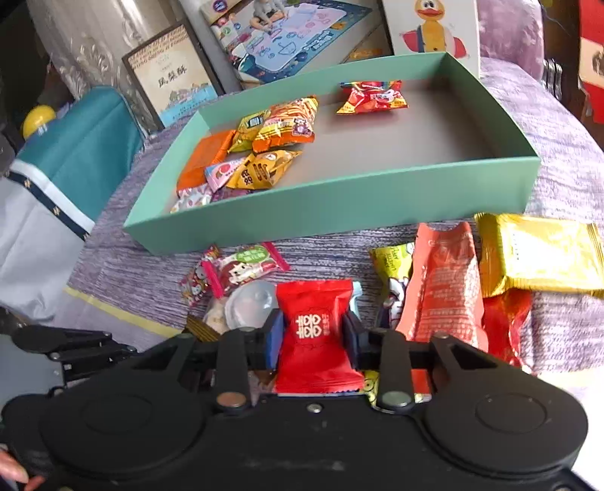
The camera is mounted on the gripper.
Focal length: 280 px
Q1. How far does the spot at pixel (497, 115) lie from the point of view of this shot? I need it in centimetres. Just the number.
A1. 19.2

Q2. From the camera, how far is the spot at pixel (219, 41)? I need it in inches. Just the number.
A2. 16.5

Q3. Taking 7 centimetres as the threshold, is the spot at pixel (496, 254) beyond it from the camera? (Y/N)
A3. Y

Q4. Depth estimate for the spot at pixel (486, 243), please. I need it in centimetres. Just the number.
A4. 16.8

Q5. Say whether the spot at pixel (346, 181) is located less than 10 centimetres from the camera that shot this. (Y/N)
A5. N

